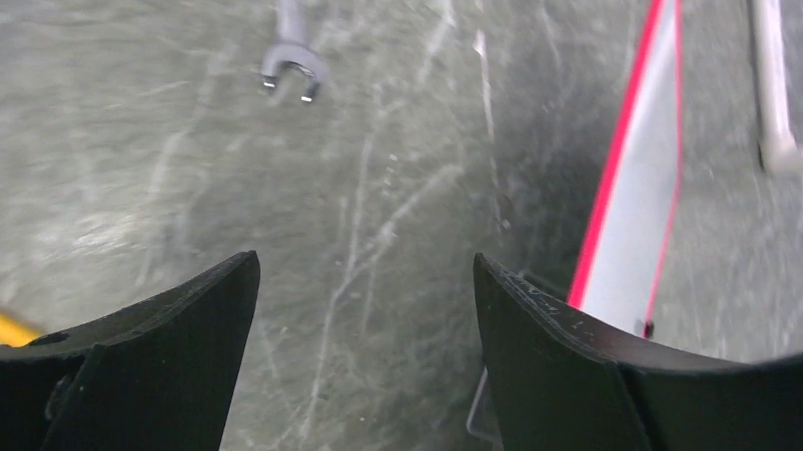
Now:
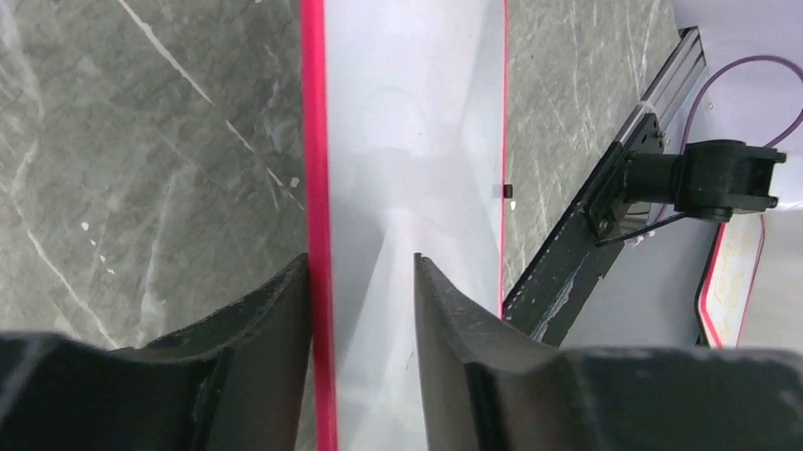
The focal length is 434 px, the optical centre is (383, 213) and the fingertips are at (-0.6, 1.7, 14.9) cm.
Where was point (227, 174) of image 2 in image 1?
[474, 188]
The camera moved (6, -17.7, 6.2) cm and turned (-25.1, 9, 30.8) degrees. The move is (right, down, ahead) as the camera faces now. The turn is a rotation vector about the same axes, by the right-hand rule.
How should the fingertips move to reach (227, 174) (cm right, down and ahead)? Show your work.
Match in image 1: (474, 188)
Lens distortion: small
Without the rotation = (474, 188) rotated by (25.1, -9, -30.8) degrees = (331, -42)
Disparity in y = -42 − 174 = -216 px
Pixels from centre = -42 − 213 = -255 px
Depth = (focal length × move down − pixels from centre × move ahead) ÷ disparity = (434 × (-17.7) − (-255) × 6.2) ÷ (-216) = (-7681.8 − (-1581)) ÷ (-216) = -6100.8 ÷ (-216) = 28.2 cm
Right of the camera = (x − centre x) × depth ÷ focal length = (227 − 383) × 28.2 ÷ 434 = -10.1 cm
Down from the camera = (y − centre y) × depth ÷ focal length = (174 − 213) × 28.2 ÷ 434 = -2.5 cm
Offset = (right, down, depth) − fingertips = (-10.1, -2.5, 28.2) − (-0.6, 1.7, 14.9) = (-9.5, -4.2, 13.3) cm
Between the fingers? no
